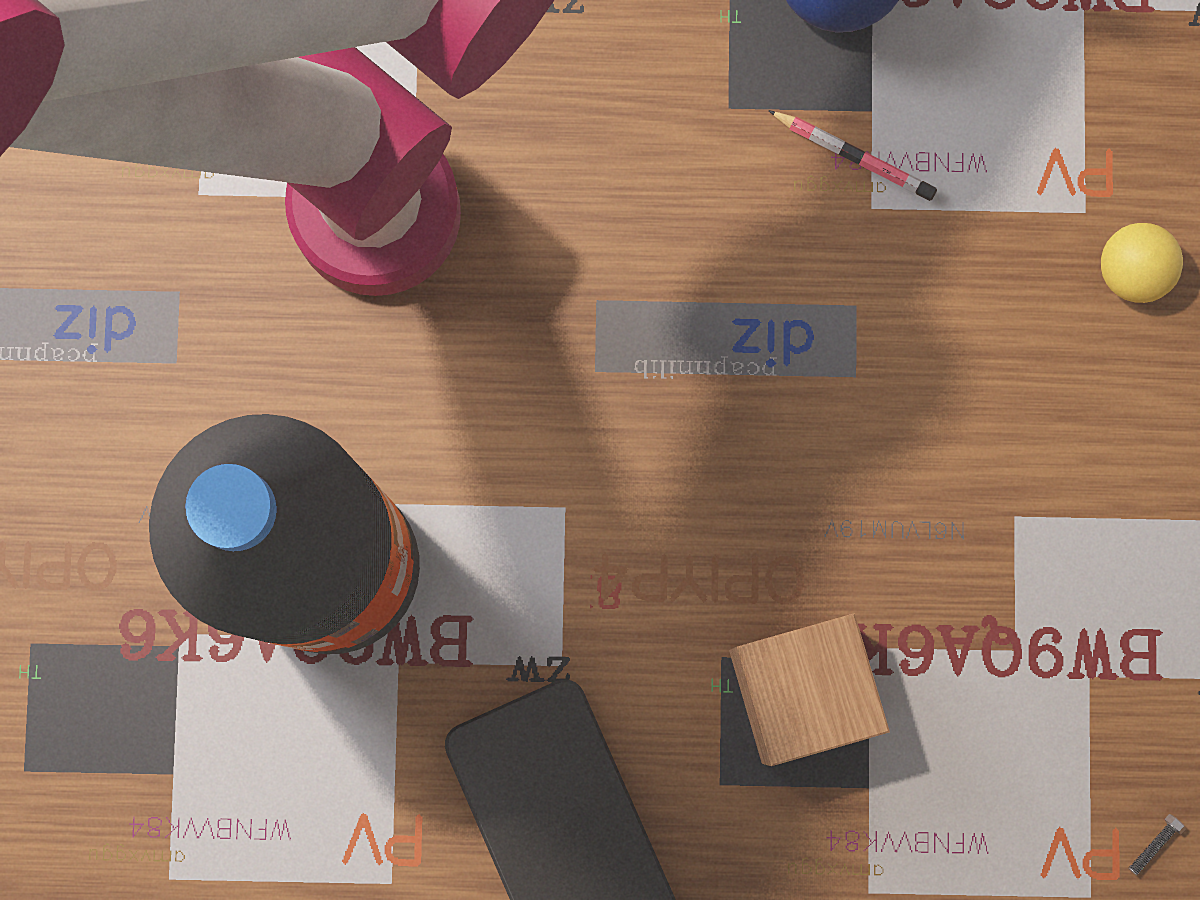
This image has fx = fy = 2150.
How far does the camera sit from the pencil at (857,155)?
~43.0 inches

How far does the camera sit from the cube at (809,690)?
~39.7 inches

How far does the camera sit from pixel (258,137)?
~30.0 inches

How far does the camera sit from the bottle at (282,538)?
~31.2 inches

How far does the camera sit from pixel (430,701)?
~41.9 inches

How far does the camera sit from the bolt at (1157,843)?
~41.4 inches

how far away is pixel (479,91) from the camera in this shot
~43.4 inches

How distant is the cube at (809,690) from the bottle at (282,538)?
~12.4 inches

